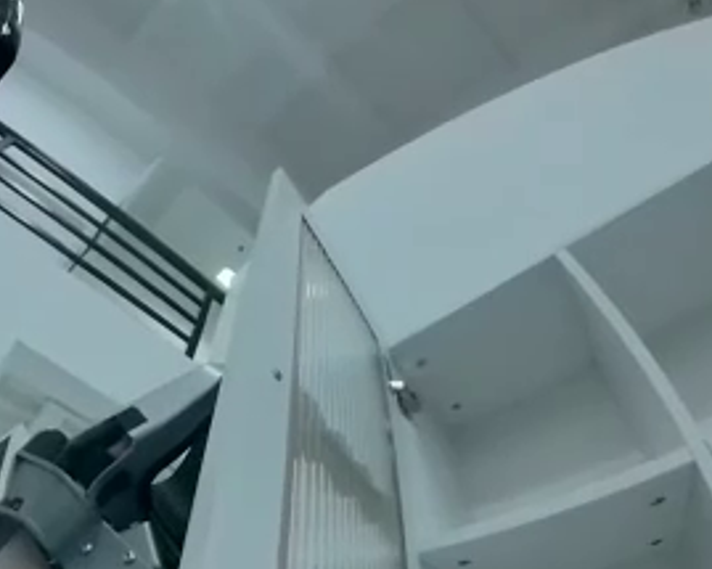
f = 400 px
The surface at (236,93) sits 422.5 cm from the camera.
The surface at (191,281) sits 239.2 cm from the camera.
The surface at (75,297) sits 136.0 cm from the camera.
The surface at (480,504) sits 57.2 cm from the camera.
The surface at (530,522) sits 31.9 cm from the camera.
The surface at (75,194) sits 213.7 cm from the camera.
